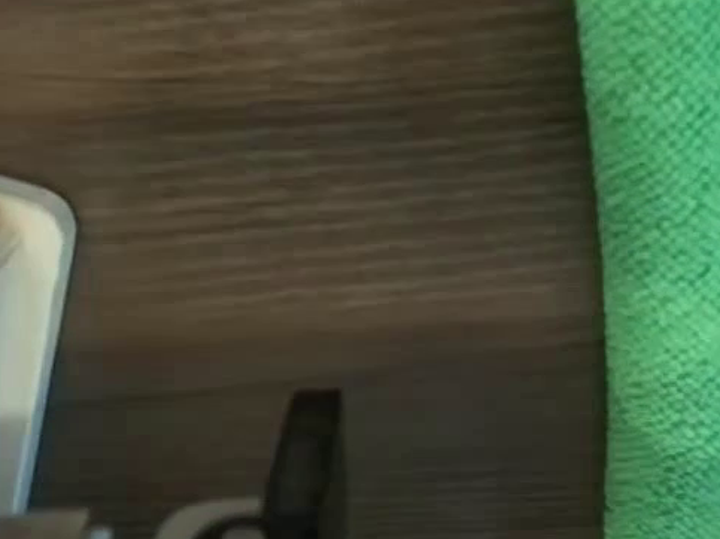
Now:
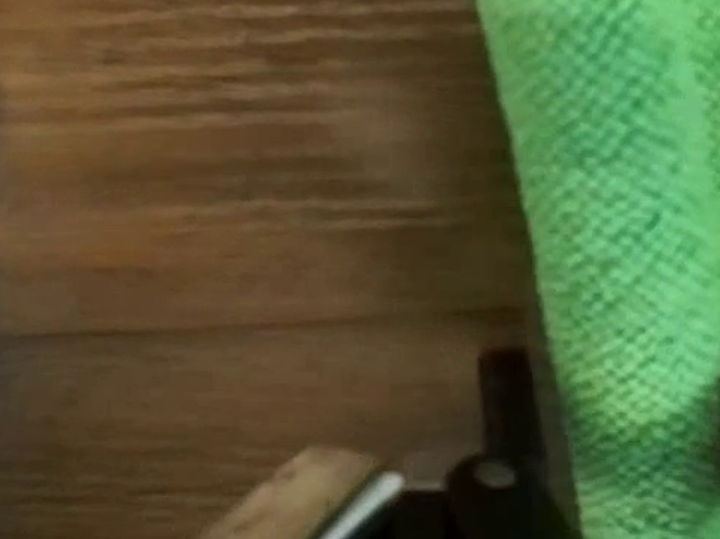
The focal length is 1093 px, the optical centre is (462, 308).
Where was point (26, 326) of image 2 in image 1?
[106, 394]
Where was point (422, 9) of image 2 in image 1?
[405, 148]
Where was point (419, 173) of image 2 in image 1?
[407, 264]
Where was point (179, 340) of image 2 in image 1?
[228, 396]
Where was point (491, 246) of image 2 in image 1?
[464, 313]
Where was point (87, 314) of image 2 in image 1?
[154, 382]
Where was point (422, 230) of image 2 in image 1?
[411, 304]
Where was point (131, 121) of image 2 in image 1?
[186, 238]
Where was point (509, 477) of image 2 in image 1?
on the gripper
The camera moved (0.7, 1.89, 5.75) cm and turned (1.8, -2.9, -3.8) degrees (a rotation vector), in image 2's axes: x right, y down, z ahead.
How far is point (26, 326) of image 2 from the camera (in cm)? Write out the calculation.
Match in image 1: (106, 394)
Lens distortion: small
Corrected for the turn = (106, 394) rotated by (-1.8, 2.9, 3.8) degrees = (159, 405)
Parallax in x = 159 - 26 = 133 px
Pixels from centre = 159 - 462 = -303 px
Depth = (focal length * move right - pixels from centre * move ahead) / parallax = (1093 * 0.7 - (-303) * 5.75) / 133 = (765.1 - (-1742.25)) / 133 = 2507.35 / 133 = 18.9 cm
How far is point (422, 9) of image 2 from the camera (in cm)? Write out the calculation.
Match in image 1: (405, 148)
Lens distortion: small
Corrected for the turn = (405, 148) rotated by (-1.8, 2.9, 3.8) degrees = (470, 181)
Parallax in y = 181 - 9 = 172 px
Pixels from centre = 181 - 308 = -127 px
Depth = (focal length * move down - pixels from centre * move ahead) / parallax = (1093 * 1.89 - (-127) * 5.75) / 172 = (2065.77 - (-730.25)) / 172 = 2796.02 / 172 = 16.3 cm
